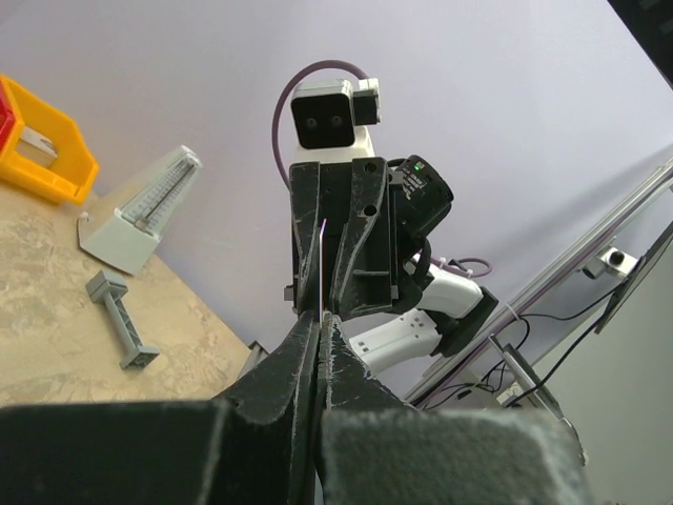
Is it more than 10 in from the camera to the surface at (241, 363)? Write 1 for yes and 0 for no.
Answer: 1
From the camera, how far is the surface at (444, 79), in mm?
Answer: about 743 mm
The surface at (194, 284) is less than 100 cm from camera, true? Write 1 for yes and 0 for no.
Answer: 1
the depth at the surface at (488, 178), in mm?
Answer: about 778 mm
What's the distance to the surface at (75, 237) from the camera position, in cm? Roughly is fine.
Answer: about 59 cm
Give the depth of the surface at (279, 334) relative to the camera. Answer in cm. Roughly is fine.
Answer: about 82 cm
